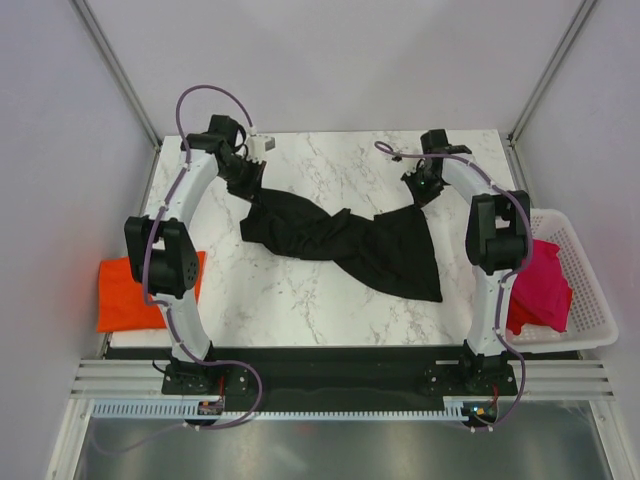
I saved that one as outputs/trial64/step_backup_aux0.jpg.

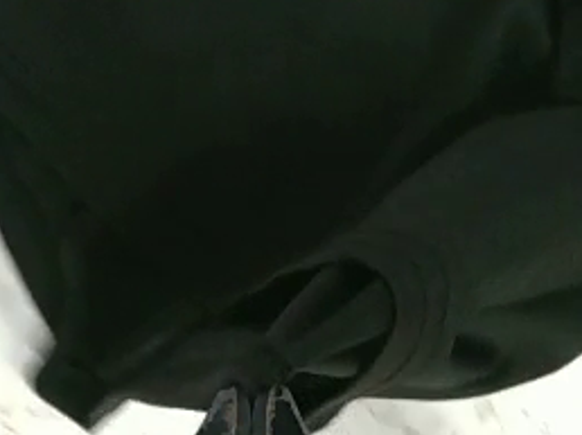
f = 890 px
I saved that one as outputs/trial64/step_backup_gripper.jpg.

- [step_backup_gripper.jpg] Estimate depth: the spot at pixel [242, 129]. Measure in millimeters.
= 321
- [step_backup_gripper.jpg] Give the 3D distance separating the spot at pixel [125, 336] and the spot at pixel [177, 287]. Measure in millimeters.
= 26
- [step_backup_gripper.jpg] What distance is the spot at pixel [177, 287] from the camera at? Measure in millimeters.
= 319
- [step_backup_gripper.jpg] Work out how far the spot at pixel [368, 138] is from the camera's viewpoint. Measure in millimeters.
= 324
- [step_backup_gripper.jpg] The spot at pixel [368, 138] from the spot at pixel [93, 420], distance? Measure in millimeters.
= 146
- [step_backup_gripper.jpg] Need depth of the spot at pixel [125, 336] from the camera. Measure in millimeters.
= 317
